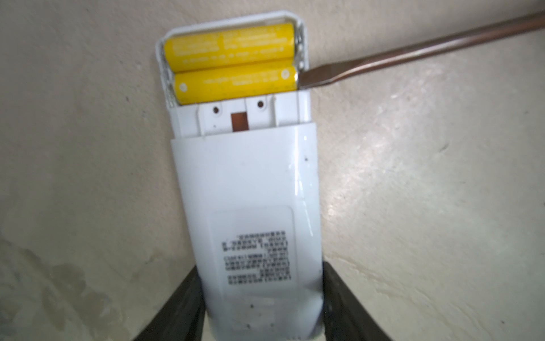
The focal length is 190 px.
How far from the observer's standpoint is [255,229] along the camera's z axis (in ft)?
0.24

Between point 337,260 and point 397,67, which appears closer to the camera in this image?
point 397,67

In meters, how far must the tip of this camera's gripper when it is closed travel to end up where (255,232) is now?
0.04

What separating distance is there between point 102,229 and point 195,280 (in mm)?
49

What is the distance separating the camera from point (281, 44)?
0.06 meters

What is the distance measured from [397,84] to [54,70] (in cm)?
12.5

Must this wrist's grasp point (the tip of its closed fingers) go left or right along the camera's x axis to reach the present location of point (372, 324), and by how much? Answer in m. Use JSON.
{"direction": "right", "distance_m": 0.034}

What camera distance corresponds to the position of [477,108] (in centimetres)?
6.9

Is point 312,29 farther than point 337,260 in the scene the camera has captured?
No

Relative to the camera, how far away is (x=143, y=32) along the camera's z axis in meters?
0.07

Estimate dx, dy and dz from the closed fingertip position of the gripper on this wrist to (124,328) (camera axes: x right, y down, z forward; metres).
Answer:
(-0.072, 0.031, 0.008)

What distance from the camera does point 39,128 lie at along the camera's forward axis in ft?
0.25

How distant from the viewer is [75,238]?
8.8 cm

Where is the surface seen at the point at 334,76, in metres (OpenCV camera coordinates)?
(0.025, -0.028, 0.065)

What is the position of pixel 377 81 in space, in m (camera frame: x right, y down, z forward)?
(0.042, -0.028, 0.068)

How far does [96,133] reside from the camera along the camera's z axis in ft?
0.25

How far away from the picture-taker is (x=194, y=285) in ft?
0.25

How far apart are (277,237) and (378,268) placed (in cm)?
5.4

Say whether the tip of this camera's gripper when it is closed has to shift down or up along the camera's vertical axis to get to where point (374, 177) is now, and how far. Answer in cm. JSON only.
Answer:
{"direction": "up", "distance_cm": 4.6}

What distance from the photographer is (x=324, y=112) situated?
0.07 metres

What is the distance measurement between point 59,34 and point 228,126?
2.62 inches

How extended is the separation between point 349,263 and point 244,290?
0.05m

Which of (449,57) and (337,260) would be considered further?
(337,260)

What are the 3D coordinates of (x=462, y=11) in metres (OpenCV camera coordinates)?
(0.066, -0.046, 0.062)
